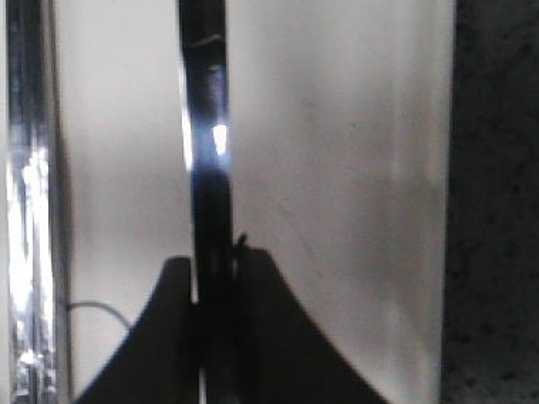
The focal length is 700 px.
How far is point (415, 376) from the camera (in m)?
0.147
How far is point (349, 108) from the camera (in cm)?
14.3
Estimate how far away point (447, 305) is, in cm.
14.6
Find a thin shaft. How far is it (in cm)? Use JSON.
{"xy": [37, 280], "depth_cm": 15.7}
